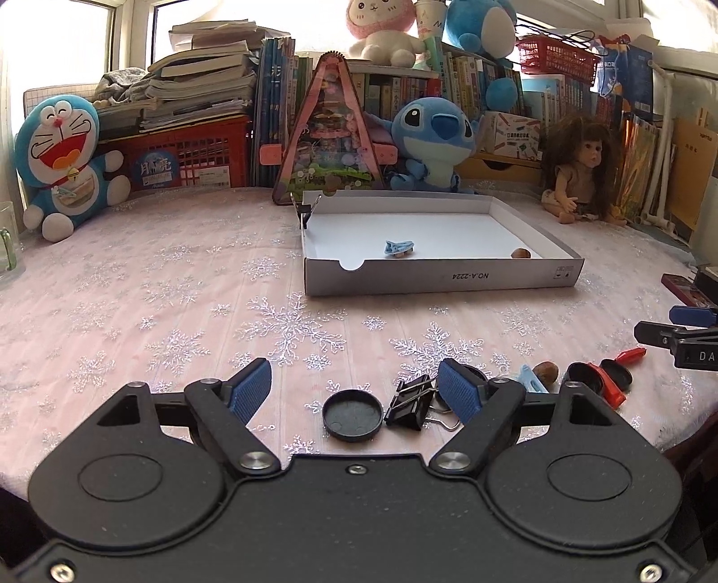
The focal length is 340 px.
A gripper starting at the camera moves straight at a fixed speed. Which of the blue hair clip seen at (398, 248) or the black round lid takes less time to reach?
(1) the blue hair clip
(2) the black round lid
=> 2
Starting at the camera, which would the arm touch after the longer straight move, the black round lid or the black binder clip seen at (306, 211)?
(1) the black binder clip
(2) the black round lid
=> 1
